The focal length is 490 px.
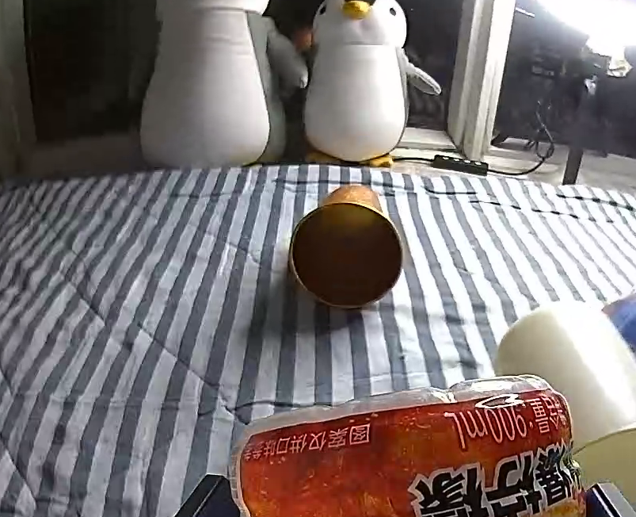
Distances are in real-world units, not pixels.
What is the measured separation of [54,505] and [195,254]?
239 mm

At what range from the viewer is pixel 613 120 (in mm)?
635

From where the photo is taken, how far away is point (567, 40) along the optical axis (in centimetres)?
54.0

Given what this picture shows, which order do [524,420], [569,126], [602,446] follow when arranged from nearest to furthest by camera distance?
[524,420] < [602,446] < [569,126]

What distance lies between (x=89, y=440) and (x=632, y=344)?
31.3cm

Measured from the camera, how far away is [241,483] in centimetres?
9.0

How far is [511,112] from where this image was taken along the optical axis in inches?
24.83

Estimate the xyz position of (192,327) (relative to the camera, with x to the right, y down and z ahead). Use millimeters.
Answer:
(-86, 44, 321)

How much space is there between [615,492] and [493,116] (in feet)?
2.032

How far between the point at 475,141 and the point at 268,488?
0.623 metres

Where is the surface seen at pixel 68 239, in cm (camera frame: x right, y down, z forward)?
(-24.7, -2.8, 43.8)

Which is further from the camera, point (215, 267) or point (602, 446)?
point (215, 267)

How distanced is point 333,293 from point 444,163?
0.343 meters

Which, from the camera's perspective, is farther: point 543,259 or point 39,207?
point 39,207

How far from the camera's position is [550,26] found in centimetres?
55.6

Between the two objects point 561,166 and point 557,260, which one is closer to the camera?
point 557,260

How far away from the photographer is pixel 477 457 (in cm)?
7.8

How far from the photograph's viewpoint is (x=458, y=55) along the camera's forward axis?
60.9cm

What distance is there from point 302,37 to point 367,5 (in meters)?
0.130

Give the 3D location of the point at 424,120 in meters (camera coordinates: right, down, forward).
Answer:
(0.146, -0.203, 0.679)

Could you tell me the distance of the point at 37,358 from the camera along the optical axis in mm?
297

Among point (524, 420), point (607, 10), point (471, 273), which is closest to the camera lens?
point (524, 420)

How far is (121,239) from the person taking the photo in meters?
0.432
